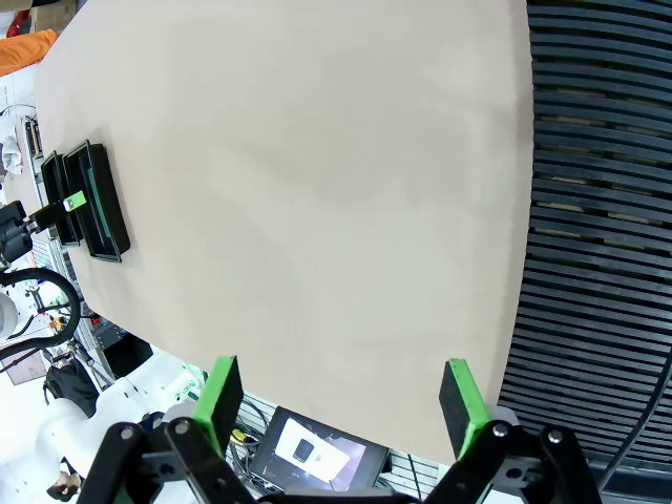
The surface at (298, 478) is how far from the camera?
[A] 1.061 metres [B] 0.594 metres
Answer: [B]
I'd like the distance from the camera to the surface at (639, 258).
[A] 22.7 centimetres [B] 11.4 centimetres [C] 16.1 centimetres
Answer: [C]
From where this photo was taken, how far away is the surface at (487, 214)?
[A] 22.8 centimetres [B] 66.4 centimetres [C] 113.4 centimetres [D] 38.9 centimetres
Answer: [A]
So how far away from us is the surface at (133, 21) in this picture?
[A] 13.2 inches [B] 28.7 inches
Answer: [A]
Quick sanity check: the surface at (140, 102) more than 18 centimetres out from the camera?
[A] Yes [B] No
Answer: [A]
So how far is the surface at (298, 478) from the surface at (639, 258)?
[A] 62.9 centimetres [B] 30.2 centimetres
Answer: [A]
